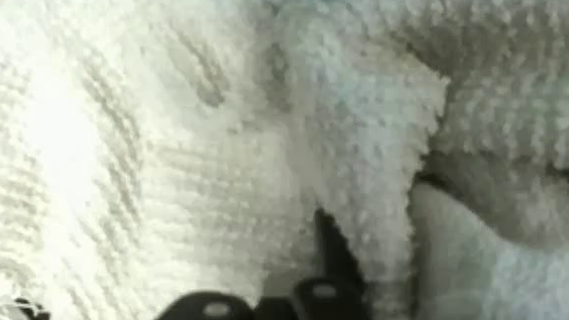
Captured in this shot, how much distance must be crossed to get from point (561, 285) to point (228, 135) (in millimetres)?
71

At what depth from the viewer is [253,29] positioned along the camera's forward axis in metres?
0.146

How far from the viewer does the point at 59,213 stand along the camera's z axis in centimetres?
17.9

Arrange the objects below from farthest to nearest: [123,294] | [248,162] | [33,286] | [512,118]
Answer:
[33,286] > [123,294] > [248,162] > [512,118]

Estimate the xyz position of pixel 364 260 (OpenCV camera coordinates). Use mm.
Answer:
(14, 18, 130)

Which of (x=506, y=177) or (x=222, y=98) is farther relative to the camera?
(x=222, y=98)

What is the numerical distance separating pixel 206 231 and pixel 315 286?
0.038m

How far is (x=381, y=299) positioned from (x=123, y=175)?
70mm

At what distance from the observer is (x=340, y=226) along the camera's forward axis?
5.30 inches

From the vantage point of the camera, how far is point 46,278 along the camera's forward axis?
0.189 meters

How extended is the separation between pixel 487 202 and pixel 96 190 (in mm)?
90

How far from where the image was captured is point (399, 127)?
13.2cm

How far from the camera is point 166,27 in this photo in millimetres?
157

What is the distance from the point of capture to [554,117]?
0.127 metres

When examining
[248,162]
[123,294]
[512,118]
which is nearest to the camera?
[512,118]

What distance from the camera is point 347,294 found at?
0.409ft

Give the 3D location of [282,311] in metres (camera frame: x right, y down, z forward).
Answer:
(0.000, 0.025, 0.119)

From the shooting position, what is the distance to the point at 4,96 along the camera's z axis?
0.565 ft

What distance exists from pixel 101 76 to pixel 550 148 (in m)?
0.097

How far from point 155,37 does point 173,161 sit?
0.090 feet

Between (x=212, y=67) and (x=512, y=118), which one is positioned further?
(x=212, y=67)

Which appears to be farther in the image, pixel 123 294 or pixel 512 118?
pixel 123 294

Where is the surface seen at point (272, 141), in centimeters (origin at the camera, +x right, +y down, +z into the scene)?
(-0.3, -0.4, 14.7)
